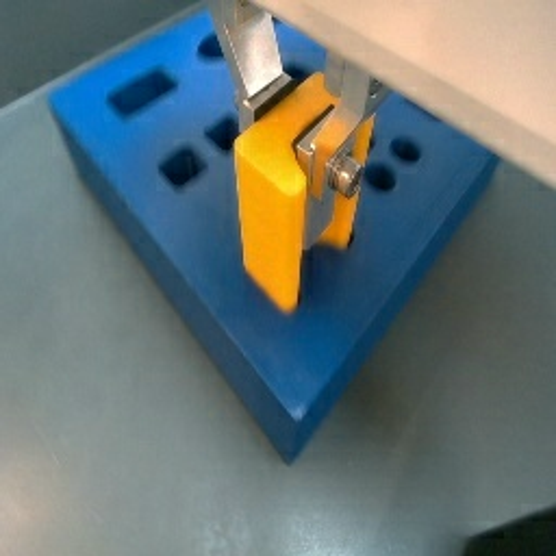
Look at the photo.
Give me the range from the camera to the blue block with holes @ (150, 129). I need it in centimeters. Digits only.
21
